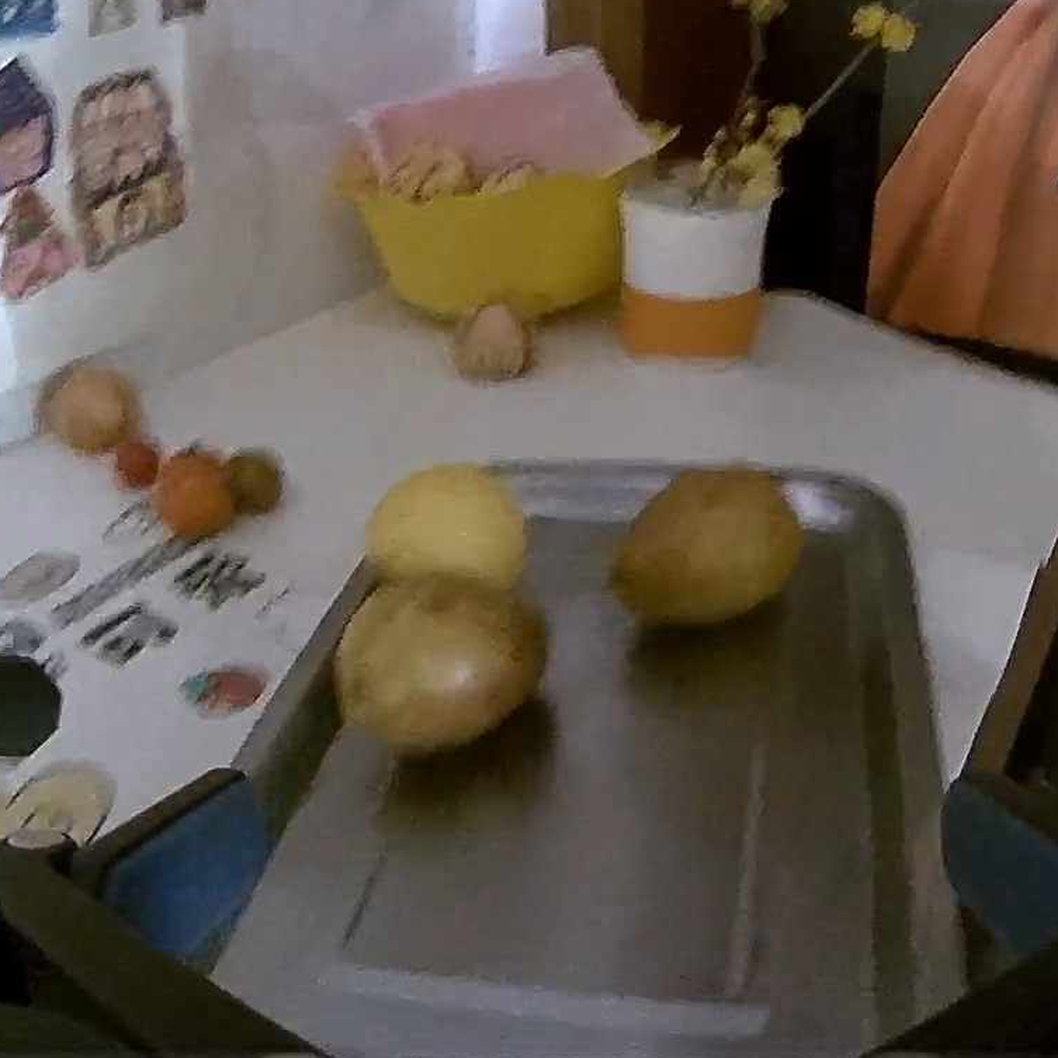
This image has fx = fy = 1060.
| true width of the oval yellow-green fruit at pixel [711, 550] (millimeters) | 66 |
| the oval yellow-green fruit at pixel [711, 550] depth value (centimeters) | 34.4 |
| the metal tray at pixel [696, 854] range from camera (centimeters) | 27.6 |
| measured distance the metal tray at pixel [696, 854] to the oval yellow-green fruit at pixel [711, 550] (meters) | 0.107 |
